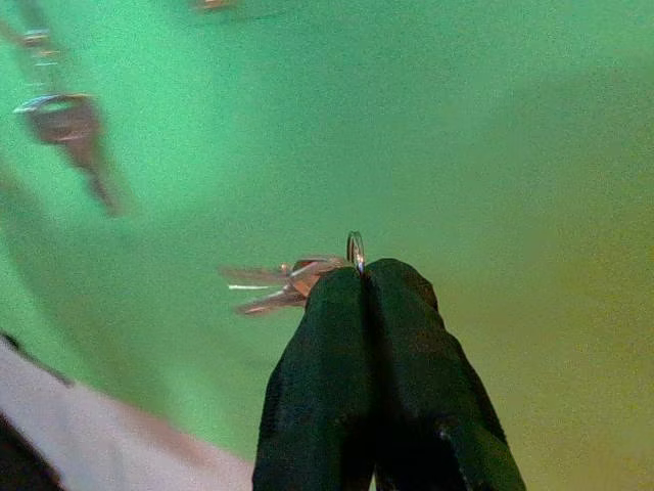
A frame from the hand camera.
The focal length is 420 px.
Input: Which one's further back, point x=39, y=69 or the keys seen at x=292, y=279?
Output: point x=39, y=69
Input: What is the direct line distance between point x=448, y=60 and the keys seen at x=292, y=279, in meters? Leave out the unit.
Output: 0.070
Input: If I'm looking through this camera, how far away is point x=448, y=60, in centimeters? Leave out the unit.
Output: 9.3
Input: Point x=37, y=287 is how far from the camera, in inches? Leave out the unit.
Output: 11.2
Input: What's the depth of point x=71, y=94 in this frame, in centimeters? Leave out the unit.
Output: 15.6
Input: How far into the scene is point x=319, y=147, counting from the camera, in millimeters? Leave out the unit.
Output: 119
